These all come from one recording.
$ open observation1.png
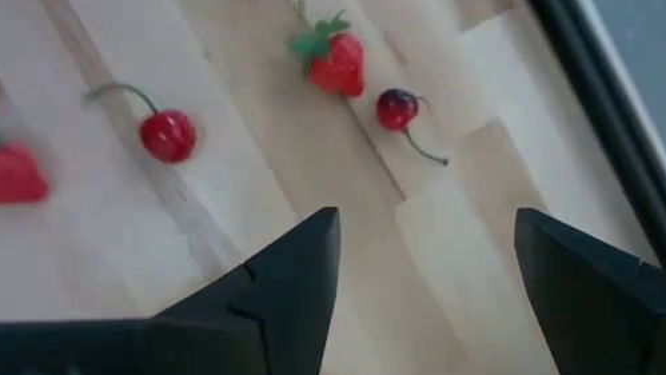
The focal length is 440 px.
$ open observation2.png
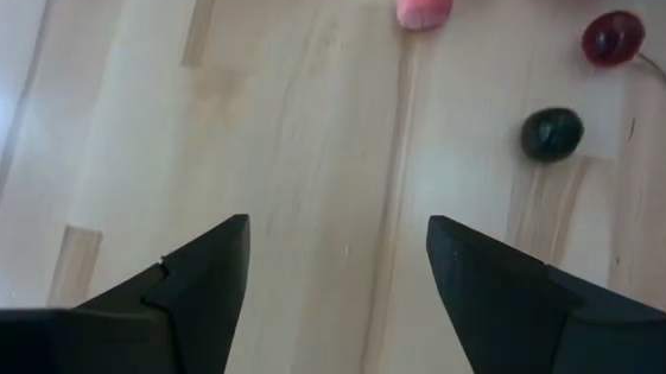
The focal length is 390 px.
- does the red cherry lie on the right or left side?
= right
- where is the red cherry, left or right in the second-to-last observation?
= left
